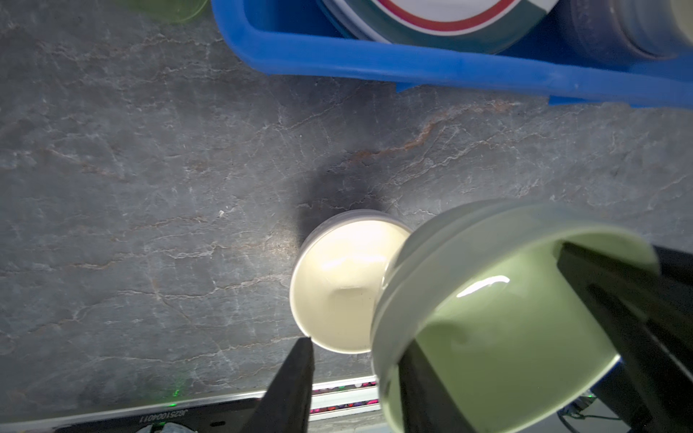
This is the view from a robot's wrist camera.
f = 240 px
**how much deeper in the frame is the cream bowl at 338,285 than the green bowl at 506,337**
114 millimetres

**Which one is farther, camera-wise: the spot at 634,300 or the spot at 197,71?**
The spot at 197,71

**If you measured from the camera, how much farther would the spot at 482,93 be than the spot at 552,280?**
97 millimetres

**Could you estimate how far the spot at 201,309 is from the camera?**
235 millimetres

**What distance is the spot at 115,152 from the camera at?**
185 millimetres

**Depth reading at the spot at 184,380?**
257 millimetres

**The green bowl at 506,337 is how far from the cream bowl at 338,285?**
152 millimetres

